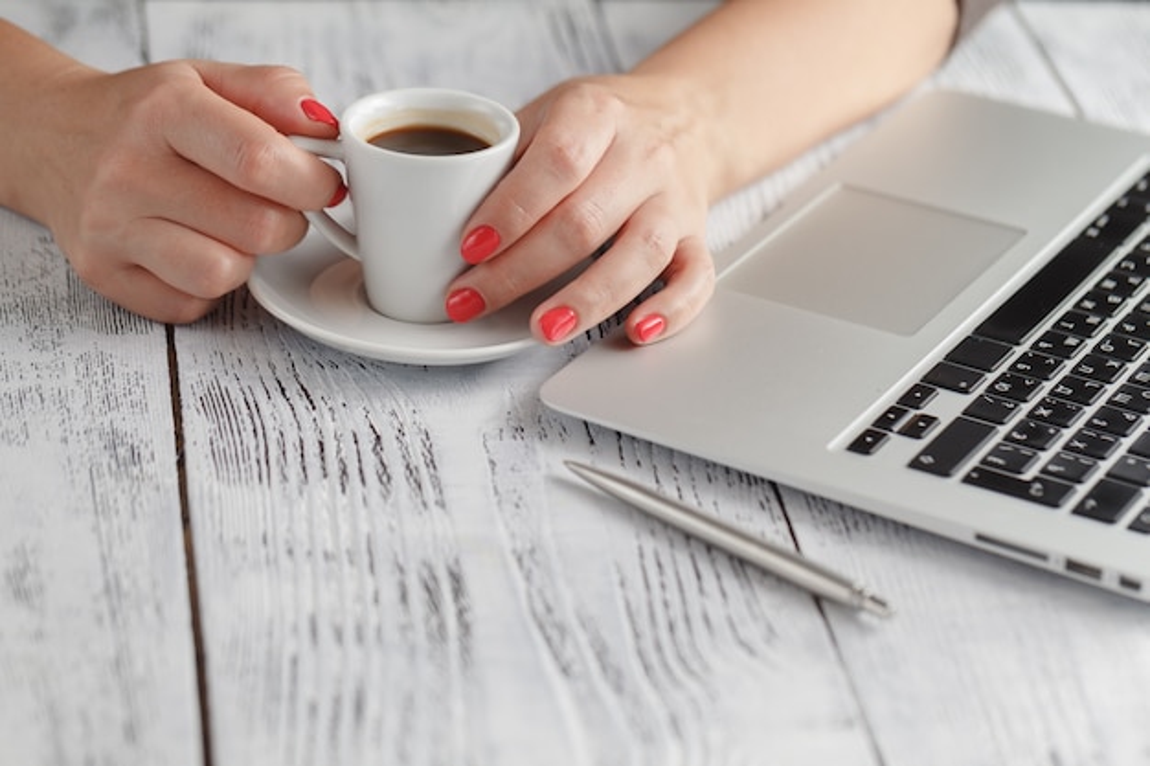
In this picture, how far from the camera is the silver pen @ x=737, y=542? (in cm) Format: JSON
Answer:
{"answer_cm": 81.6}
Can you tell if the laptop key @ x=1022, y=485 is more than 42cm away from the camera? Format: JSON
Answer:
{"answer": true}
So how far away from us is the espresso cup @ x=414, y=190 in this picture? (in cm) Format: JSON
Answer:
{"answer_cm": 87.3}
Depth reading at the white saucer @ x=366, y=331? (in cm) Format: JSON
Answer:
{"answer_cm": 90.5}
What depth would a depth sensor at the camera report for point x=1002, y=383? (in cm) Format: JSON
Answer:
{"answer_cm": 87.6}
